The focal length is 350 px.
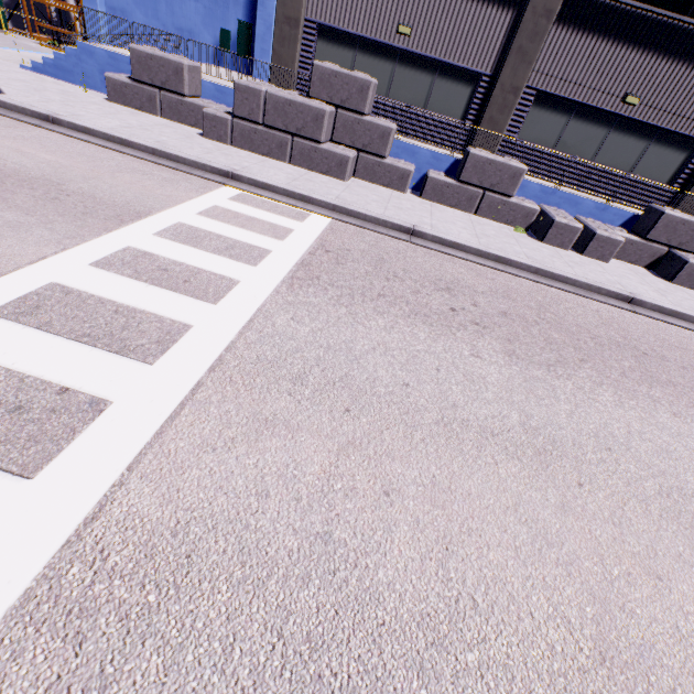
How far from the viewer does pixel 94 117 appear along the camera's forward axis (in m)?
10.2

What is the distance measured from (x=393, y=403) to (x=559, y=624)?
7.70 ft

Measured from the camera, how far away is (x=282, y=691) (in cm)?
207

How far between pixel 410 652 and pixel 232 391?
266cm

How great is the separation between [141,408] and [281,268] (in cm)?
360

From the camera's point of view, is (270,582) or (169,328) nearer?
(270,582)

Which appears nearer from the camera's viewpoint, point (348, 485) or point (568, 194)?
point (348, 485)

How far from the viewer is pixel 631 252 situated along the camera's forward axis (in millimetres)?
12040

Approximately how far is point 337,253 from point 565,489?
18.4ft

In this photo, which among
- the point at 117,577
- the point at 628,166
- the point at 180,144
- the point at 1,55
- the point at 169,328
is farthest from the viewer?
the point at 1,55

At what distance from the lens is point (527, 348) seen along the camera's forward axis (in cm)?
610

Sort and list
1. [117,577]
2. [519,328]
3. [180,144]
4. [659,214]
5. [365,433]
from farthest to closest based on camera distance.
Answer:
[659,214], [180,144], [519,328], [365,433], [117,577]

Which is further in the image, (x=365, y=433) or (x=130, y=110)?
(x=130, y=110)

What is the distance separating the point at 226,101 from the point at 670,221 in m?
15.6

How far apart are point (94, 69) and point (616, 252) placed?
1974 centimetres

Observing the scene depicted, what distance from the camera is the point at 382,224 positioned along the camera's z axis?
9292mm

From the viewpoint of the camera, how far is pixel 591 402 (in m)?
5.25

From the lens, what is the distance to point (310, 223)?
332 inches

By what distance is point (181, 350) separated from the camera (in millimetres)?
4045

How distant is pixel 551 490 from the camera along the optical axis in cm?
374

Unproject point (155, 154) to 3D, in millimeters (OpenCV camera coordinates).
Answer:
(-5081, -5109, 9366)

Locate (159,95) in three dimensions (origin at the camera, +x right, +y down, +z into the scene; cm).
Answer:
(-642, -860, 1204)

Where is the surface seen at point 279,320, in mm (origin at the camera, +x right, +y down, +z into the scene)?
(-959, -382, 4986)
